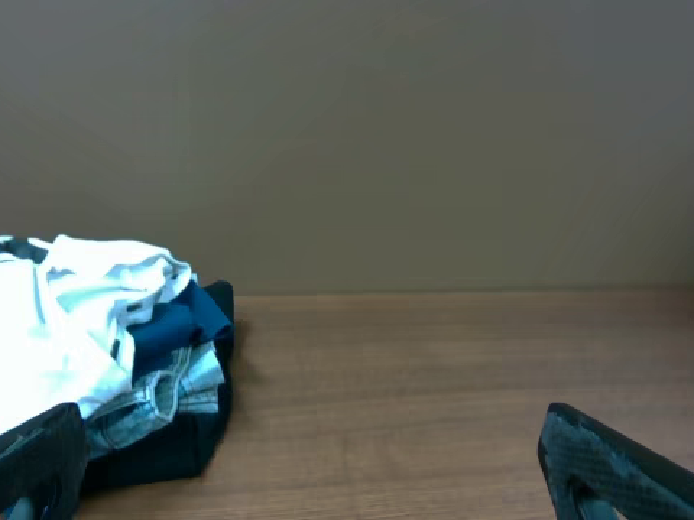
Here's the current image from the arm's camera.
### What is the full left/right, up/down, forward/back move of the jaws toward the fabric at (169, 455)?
10.8cm to the left, 20.6cm down and 17.3cm forward

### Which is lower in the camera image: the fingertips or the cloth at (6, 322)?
the fingertips

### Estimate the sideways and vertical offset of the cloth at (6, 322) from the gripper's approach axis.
19.2cm to the left and 8.8cm down

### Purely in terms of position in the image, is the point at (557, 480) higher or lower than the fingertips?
lower

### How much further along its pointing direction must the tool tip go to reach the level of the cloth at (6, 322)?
17.0cm

